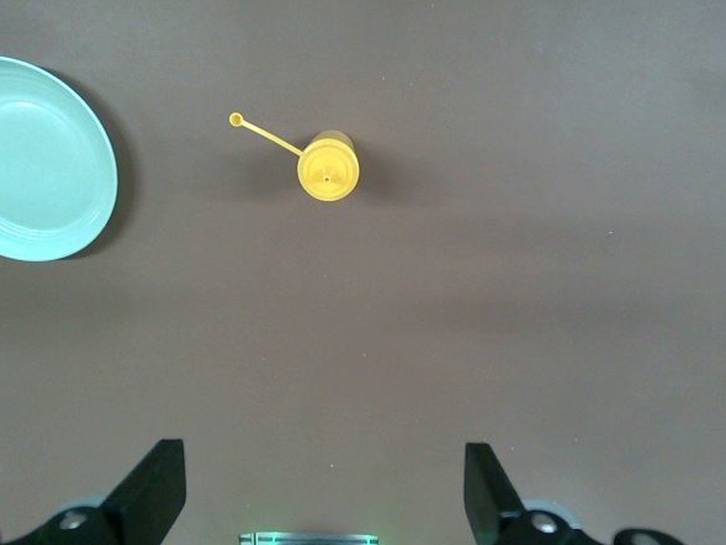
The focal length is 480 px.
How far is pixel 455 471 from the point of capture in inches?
25.08

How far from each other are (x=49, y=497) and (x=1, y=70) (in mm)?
526

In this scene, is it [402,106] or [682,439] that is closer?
[402,106]

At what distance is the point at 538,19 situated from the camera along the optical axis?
0.47m

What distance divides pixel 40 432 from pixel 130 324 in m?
0.20

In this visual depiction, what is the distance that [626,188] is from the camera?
529mm

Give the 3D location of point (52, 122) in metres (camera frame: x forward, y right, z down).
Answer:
(0.477, -0.314, -0.151)

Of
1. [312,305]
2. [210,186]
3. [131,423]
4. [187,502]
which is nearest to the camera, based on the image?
[210,186]

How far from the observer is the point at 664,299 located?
0.57 metres

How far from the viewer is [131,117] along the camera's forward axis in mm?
485

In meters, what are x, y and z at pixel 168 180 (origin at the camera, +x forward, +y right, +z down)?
(0.506, -0.207, -0.098)

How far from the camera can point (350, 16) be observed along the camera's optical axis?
18.35 inches

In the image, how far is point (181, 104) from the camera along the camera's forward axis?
0.48 metres

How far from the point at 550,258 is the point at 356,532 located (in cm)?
45.7

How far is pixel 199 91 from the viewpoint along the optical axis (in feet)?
1.58

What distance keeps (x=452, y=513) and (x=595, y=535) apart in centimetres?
21.8

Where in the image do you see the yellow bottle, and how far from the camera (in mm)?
(327,169), 367 mm

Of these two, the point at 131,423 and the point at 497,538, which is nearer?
the point at 497,538
